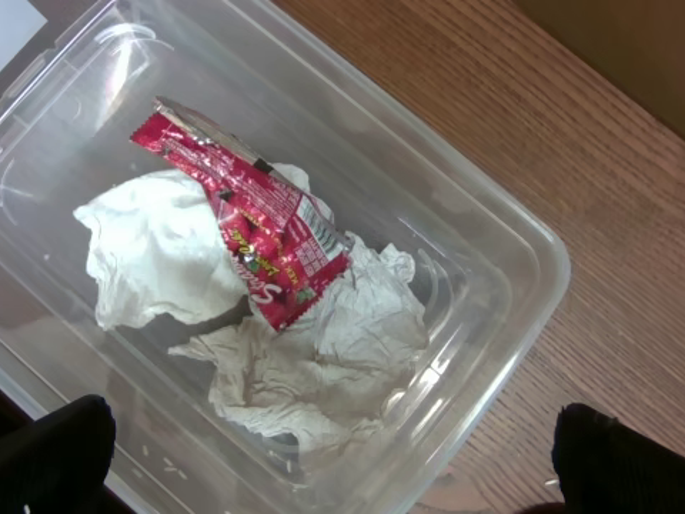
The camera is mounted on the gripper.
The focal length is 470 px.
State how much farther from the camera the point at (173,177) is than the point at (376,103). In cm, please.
7.0 centimetres
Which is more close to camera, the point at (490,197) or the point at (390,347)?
the point at (490,197)
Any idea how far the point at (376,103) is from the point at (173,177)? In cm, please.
13.2 centimetres
